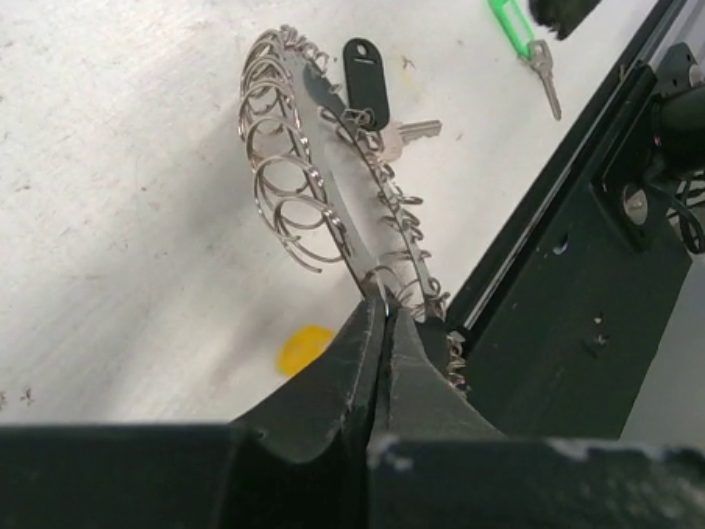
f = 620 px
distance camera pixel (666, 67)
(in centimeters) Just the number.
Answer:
47.0
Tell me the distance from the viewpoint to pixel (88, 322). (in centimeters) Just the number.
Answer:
22.6
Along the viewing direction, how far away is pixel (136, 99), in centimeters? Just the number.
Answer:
24.4
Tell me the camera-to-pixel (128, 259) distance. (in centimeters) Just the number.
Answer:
23.5
